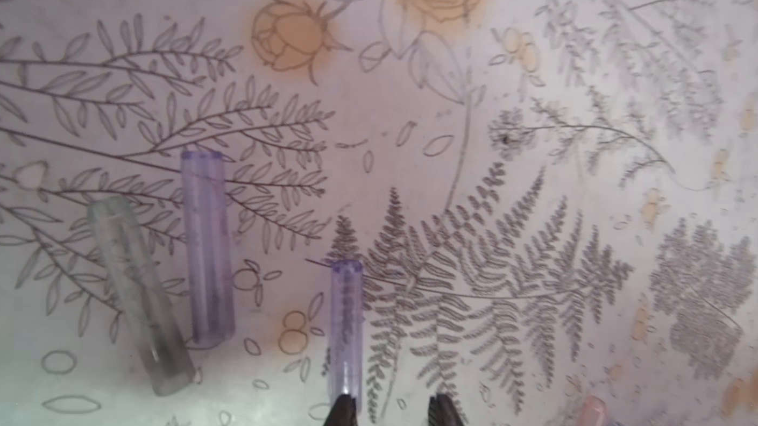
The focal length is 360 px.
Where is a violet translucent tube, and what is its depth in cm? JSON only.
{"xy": [200, 162], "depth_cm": 8.5}
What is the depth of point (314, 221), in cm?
10.6
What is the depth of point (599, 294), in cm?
16.8
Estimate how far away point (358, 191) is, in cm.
11.0
